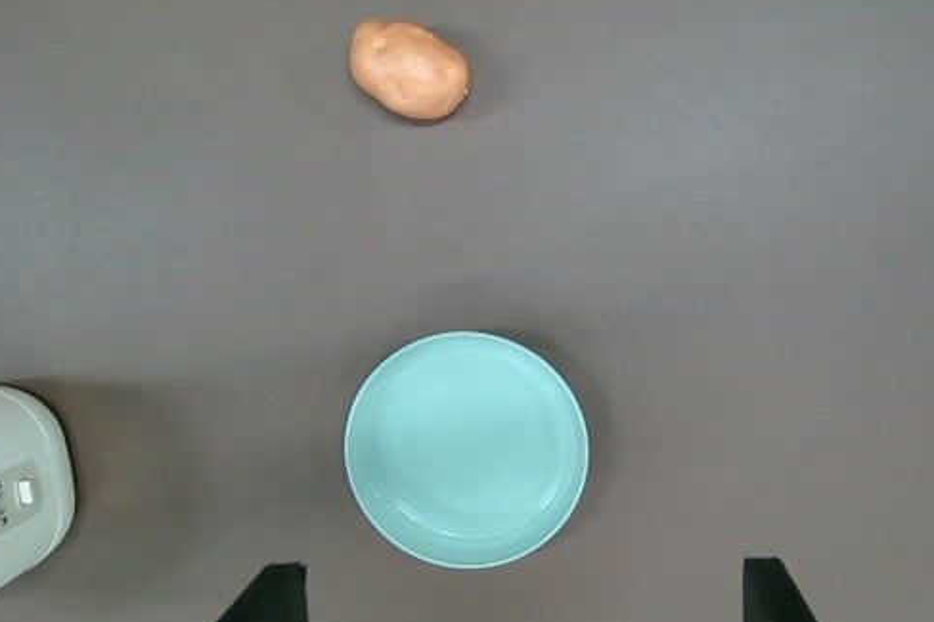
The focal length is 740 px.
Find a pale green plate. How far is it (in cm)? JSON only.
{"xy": [466, 450], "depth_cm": 62.1}
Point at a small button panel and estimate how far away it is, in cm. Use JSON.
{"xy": [0, 500], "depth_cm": 53.8}
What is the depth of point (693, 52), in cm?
59.6
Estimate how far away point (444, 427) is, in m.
0.619
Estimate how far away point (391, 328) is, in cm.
62.0
